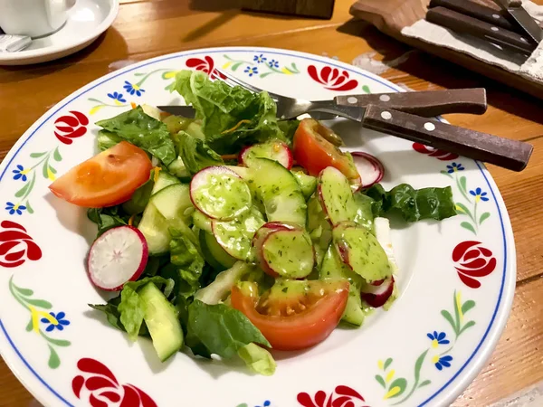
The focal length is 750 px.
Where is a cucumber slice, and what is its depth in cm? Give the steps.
Pixel: (354, 288)
Edge pixels: (328, 248), (361, 324)
Size in pixels = √((361 - 328)² + (324 - 248)²) = 83 px
Real size ≈ 4.1 cm
Depth = focal length · real size / size in pixels = 750 · 4.1 / 83 = 37.0 cm
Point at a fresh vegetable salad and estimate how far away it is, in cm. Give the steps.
Pixel: (237, 225)
Edge pixels: (50, 187), (452, 214)
Size in pixels = √((452 - 50)² + (214 - 187)²) = 403 px
Real size ≈ 20.7 cm
Depth = focal length · real size / size in pixels = 750 · 20.7 / 403 = 38.5 cm
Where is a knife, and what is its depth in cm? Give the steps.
Pixel: (391, 101)
Edge pixels: (157, 107), (486, 101)
Size in pixels = √((486 - 157)² + (107 - 101)²) = 329 px
Real size ≈ 19.5 cm
Depth = focal length · real size / size in pixels = 750 · 19.5 / 329 = 44.5 cm
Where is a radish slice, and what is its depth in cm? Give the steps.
Pixel: (117, 258)
Edge pixels: (95, 285), (138, 231)
Size in pixels = √((138 - 95)² + (285 - 231)²) = 69 px
Real size ≈ 3.4 cm
Depth = focal length · real size / size in pixels = 750 · 3.4 / 69 = 37.0 cm
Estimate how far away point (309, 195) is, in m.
0.409
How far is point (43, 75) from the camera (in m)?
0.520
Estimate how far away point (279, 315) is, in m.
0.356
